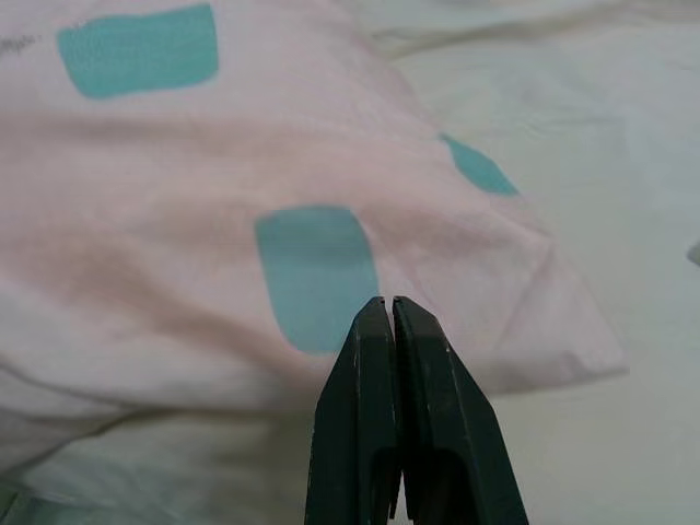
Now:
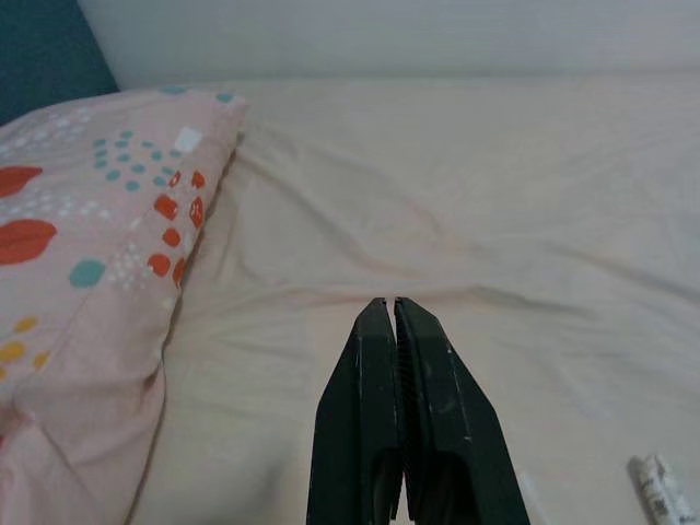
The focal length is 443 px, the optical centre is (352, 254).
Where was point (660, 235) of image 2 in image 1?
out of view
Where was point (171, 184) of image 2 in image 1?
out of view
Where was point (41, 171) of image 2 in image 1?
out of view
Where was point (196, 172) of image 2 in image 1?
out of view
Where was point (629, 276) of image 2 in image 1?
out of view
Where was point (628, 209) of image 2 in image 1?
out of view
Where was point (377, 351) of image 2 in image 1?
on the gripper
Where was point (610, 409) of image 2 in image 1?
out of view
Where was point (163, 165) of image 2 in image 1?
out of view
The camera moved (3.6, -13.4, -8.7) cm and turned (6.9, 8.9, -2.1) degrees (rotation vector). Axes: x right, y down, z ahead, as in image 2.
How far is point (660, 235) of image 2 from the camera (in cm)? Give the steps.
Match in image 1: out of view, so can't triangulate
Depth by eye ~ 41.8 cm
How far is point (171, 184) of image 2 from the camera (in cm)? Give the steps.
Match in image 1: out of view, so can't triangulate
Depth by eye ~ 39.2 cm
